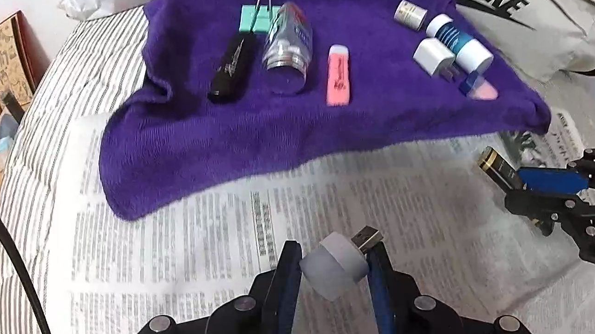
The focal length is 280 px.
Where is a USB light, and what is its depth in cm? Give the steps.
Location: (338, 264)
Opposite edges: (326, 236), (362, 278)
Span in the image = √((362 - 326)² + (278 - 236)²) = 55 px
Real span ≈ 2.2 cm
Depth = focal length · real span / span in the image = 280 · 2.2 / 55 = 11.2 cm
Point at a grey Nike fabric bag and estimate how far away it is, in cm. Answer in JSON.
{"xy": [513, 10], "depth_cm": 27.6}
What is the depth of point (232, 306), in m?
0.07
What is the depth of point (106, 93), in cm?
17.8
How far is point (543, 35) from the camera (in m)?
0.27
